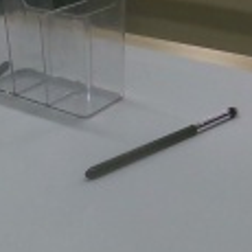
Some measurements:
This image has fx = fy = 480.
Is the gap between the camera and the organizer near (51, 42) smaller than 40 in? Answer yes or no.
yes
closest to cam between the point at (176, 102) and the point at (167, 22)?
the point at (176, 102)
Looking at this photo, is the point at (237, 75) farther from the camera than the point at (200, 108)? Answer yes or no.
yes
Depth reading at the point at (119, 226)?
11 in
Please estimate how far the point at (110, 128) lies from the organizer near (51, 42).
3 in
Compute the norm of the vector from the point at (237, 75) to the point at (167, 22).
50 in
Range to the point at (82, 5)?
16 in
